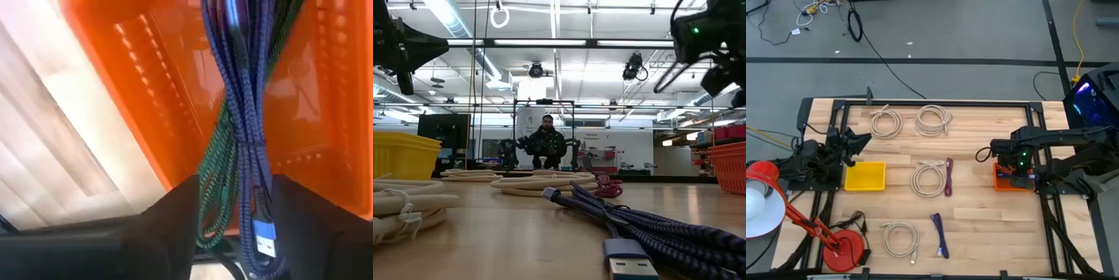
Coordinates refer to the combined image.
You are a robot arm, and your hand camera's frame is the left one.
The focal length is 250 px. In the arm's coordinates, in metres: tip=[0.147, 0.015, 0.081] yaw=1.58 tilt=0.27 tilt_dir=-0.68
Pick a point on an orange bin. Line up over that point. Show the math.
Orange bin: pixel (153, 93)
Spot straight below the gripper: (241, 152)
Error right in the image ~ -0.054 m
Error up in the image ~ 0.020 m
Image right, in the arm's axes = (cos(yaw), sin(yaw)) = (cos(1.58), sin(1.58)) = (-0.009, 1.000)
Image up, in the arm's axes = (-sin(yaw), cos(yaw)) = (-1.000, -0.009)
Move = error right * image right + error up * image up = -0.054 * (-0.009, 1.000) + 0.020 * (-1.000, -0.009) = (-0.020, -0.054) m
New position = tip + move = (0.147, 0.015) + (-0.020, -0.054) = (0.127, -0.039) m
Distance to move = sqrt((-0.020)**2 + (-0.054)**2) = 0.058 m
Lined up to begin with (within 0.02 m)? 0.058 >= 0.02, so no
